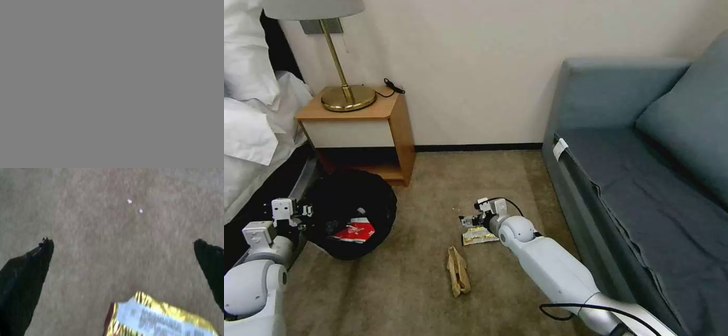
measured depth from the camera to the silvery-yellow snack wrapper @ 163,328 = 10 inches.
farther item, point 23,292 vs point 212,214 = Point 212,214.
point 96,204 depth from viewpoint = 15 inches.
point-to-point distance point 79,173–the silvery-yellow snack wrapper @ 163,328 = 12 inches.
